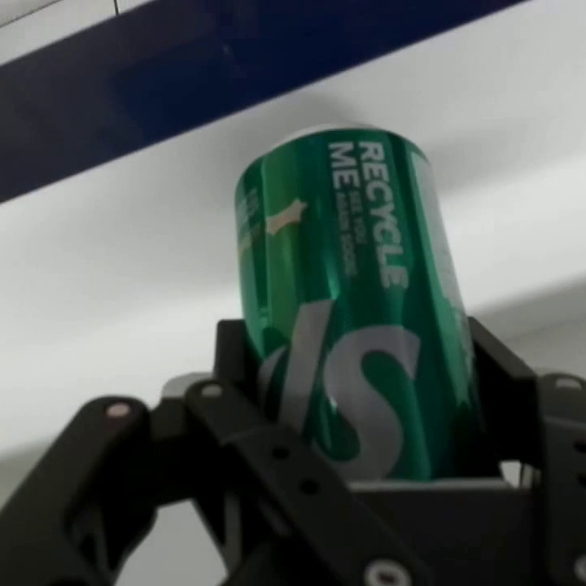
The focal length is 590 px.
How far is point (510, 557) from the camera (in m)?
0.081
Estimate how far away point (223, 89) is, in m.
0.203
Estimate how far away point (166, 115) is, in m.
0.206
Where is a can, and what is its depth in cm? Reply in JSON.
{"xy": [347, 245], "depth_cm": 13.7}
